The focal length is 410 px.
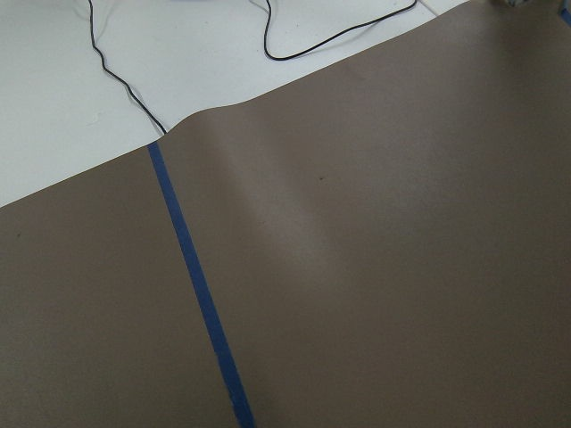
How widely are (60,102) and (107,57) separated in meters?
0.103

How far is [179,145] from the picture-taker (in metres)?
0.379

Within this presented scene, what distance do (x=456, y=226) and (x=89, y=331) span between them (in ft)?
0.900

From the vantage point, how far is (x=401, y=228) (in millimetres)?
303

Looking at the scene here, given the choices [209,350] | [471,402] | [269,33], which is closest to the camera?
[471,402]

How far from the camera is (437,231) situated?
11.69 inches

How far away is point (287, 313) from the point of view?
0.931ft

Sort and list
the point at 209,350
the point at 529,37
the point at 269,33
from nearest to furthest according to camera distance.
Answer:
the point at 209,350, the point at 529,37, the point at 269,33

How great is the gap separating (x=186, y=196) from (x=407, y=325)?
200 mm

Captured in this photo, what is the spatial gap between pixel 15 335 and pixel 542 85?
0.465 meters

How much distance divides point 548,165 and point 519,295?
0.361ft

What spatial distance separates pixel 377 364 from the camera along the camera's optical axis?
0.258 metres

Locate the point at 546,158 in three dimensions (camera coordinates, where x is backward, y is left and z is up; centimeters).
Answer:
(-31.3, -19.7, 4.4)

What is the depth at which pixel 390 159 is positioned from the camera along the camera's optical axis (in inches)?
13.22

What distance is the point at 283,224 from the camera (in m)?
0.320

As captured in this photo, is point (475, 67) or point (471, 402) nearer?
point (471, 402)

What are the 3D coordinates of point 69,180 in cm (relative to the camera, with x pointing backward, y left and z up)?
(-38.0, 19.8, 3.3)

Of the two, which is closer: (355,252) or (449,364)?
(449,364)

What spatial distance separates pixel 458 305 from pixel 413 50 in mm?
250

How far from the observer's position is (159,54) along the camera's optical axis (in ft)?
2.069

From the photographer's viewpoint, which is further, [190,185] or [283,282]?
[190,185]

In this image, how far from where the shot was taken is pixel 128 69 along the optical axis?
0.624 metres

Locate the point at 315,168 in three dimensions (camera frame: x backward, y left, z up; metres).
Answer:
(-0.342, -0.024, 0.039)
